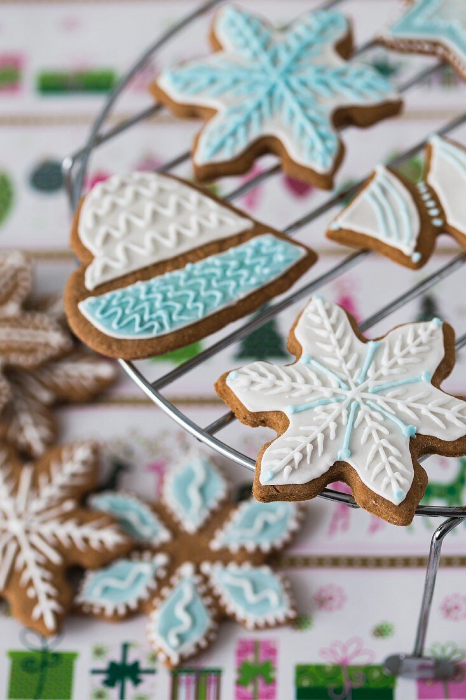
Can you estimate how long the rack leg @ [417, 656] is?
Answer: Approx. 5.2 centimetres
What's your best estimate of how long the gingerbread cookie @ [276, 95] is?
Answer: Approx. 7.7 centimetres
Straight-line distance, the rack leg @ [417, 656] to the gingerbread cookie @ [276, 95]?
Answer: Approx. 18.9 centimetres
